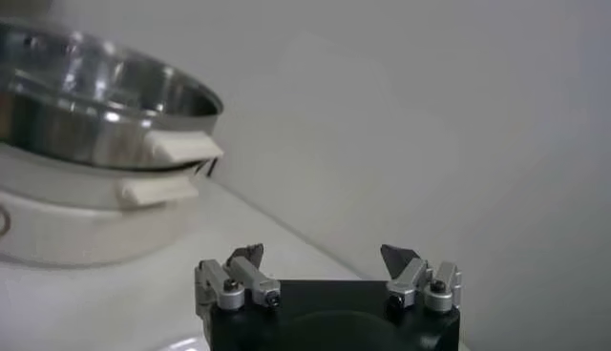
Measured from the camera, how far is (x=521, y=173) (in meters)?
0.486

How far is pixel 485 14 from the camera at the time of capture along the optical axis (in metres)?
0.462

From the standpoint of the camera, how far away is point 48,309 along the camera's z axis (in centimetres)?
33.0

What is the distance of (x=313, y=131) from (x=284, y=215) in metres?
0.192

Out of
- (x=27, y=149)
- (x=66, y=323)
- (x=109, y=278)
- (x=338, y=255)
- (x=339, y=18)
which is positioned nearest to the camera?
(x=27, y=149)

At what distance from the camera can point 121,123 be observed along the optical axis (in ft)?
1.021

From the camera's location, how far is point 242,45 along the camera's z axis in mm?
621

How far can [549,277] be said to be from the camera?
50.0 centimetres

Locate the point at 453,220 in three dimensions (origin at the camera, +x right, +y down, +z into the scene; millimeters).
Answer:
(250, 76, 538)

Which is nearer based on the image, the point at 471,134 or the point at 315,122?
the point at 471,134

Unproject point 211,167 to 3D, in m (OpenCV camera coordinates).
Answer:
(-0.224, -0.022, 0.716)

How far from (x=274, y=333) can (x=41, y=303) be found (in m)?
0.348

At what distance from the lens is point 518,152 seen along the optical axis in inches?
18.99

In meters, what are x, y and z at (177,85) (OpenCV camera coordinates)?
(-0.226, -0.157, 0.534)

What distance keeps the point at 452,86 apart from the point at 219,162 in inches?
19.32

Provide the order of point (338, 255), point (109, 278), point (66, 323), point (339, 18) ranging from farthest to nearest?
point (338, 255)
point (339, 18)
point (109, 278)
point (66, 323)

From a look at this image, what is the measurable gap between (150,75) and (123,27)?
0.998ft

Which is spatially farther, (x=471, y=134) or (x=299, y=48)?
(x=299, y=48)

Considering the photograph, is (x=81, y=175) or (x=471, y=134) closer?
(x=81, y=175)

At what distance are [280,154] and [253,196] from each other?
0.119m

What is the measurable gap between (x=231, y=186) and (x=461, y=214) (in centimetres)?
47.0

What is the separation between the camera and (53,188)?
0.322m

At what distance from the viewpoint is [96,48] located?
0.494 meters
